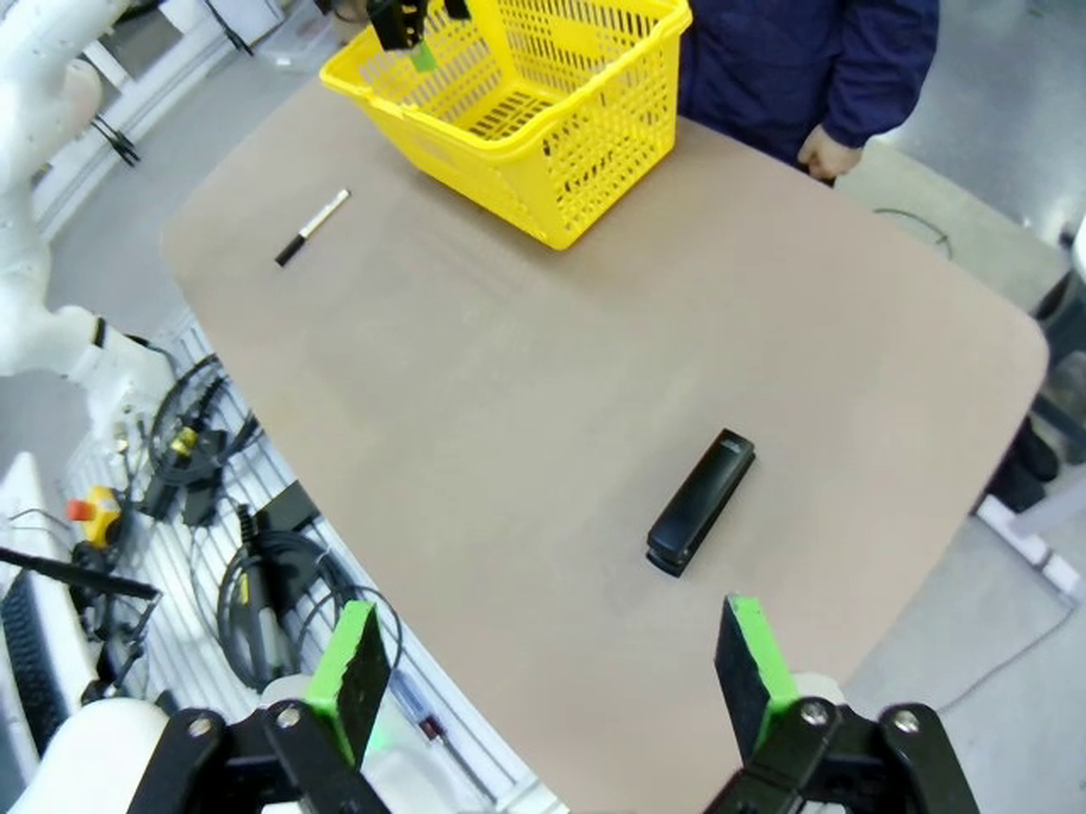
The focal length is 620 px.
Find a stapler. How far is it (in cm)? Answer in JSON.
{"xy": [699, 501], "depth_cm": 43.9}
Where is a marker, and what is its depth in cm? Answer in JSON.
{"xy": [314, 226], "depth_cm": 83.2}
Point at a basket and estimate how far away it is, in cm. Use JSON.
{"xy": [577, 119], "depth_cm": 48.1}
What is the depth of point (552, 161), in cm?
50.1
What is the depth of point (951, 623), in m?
0.944
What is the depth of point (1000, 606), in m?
0.904
